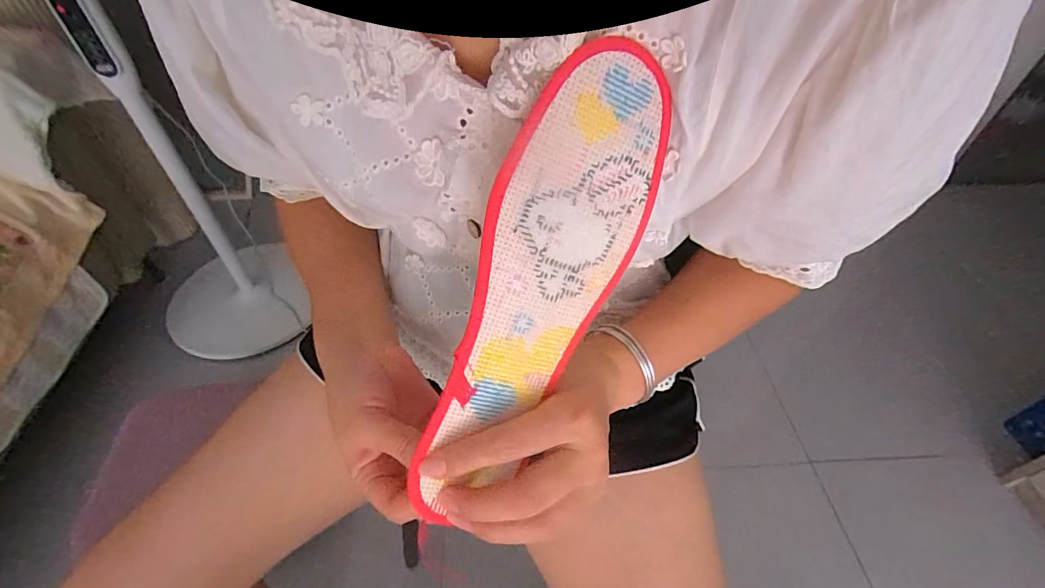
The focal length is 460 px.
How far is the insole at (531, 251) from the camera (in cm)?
22.5
